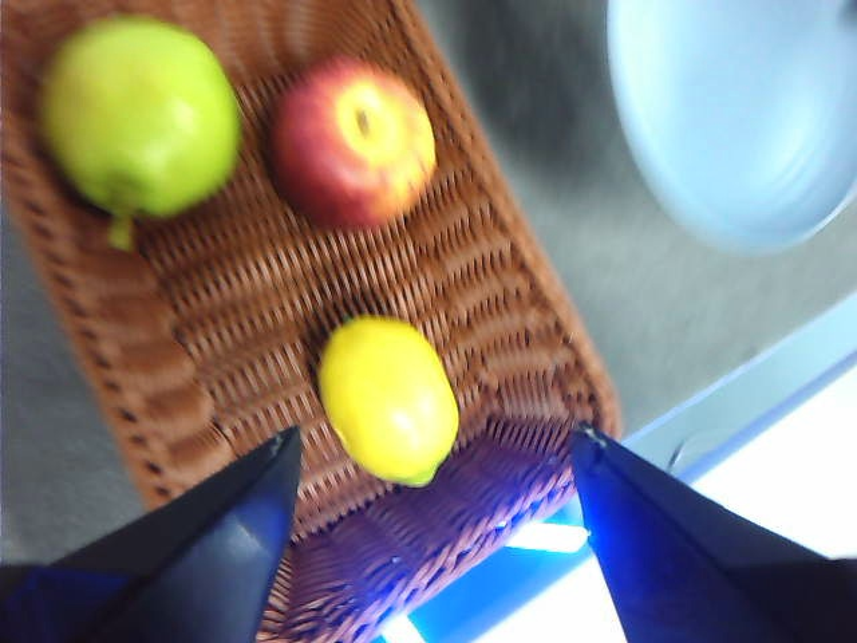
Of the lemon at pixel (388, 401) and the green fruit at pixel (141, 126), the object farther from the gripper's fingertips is the green fruit.
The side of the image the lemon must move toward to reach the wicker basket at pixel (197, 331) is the left.
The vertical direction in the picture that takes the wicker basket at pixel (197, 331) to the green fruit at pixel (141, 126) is up.
